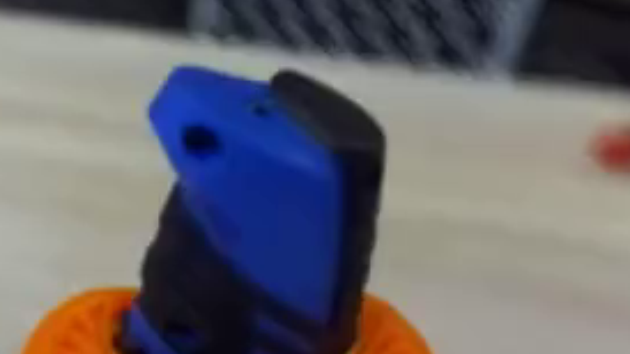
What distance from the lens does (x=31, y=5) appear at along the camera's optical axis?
78.30 inches

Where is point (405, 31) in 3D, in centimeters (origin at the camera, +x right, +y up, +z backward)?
(15.9, 26.1, -157.4)

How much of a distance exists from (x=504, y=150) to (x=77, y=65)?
1.082 feet

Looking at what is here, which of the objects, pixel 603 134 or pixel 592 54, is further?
pixel 592 54

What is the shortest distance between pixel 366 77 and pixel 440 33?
907mm

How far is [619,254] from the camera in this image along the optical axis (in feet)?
1.92

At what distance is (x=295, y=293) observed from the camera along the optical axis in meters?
0.16

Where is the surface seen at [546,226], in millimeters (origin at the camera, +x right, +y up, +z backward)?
(155, -35, -592)

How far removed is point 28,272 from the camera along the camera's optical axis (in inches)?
20.80

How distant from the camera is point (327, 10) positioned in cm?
163.1

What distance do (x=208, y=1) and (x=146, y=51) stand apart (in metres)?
1.11

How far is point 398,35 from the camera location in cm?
158.1

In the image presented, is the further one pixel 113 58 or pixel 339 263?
pixel 113 58

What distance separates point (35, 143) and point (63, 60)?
0.286ft

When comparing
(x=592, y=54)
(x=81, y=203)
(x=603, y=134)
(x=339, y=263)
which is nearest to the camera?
(x=339, y=263)

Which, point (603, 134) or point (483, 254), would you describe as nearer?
point (483, 254)

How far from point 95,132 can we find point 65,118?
0.091ft

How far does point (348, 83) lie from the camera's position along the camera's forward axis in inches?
26.18

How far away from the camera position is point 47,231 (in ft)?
1.80

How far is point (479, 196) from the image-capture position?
60.3 cm

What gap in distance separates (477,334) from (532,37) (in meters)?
1.56

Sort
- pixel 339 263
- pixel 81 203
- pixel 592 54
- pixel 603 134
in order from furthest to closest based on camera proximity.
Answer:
pixel 592 54
pixel 603 134
pixel 81 203
pixel 339 263

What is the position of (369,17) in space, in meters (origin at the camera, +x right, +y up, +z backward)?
(0.095, 0.292, -1.596)
